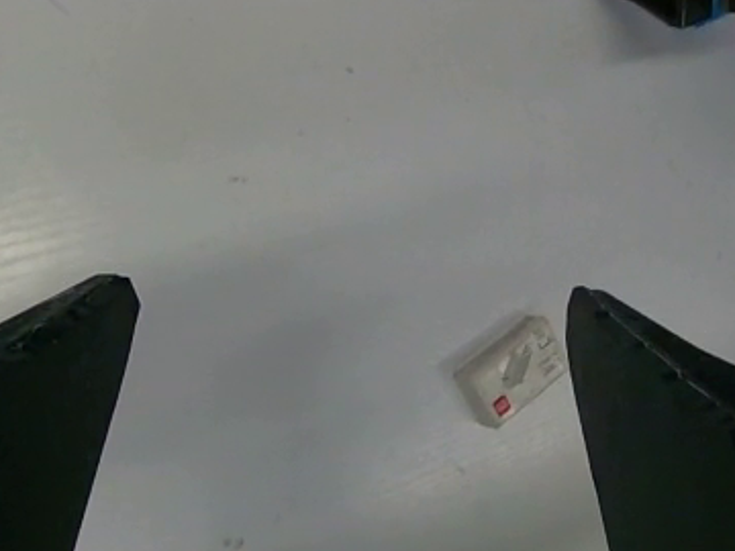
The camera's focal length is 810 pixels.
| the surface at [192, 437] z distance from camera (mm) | 355 |
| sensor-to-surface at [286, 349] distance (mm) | 371 |
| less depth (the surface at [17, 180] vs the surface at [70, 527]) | surface at [70, 527] |
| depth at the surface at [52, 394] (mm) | 119 |
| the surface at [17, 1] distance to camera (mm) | 330 |
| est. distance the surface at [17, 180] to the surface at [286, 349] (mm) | 137 |
